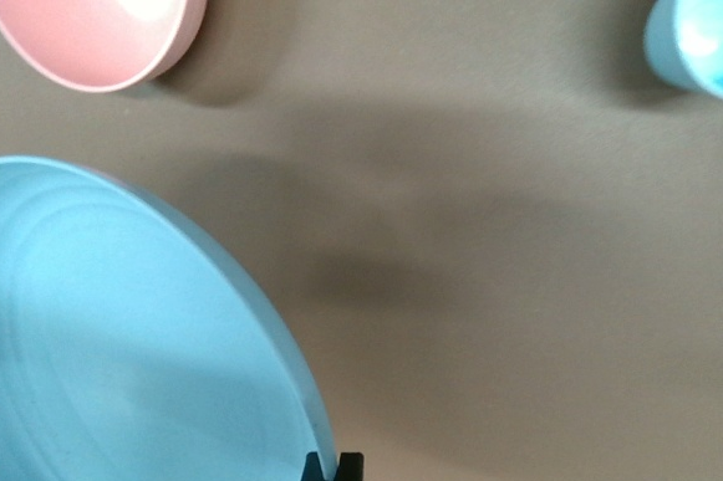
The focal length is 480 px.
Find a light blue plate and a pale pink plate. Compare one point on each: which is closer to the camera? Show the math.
Light blue plate: at (144, 398), depth ≈ 19.0 cm
Pale pink plate: at (97, 46), depth ≈ 30.7 cm
Comparison: 19.0 < 30.7
Closer: light blue plate
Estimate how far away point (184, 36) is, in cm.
26.8
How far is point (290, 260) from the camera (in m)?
0.349
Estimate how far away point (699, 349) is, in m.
0.303
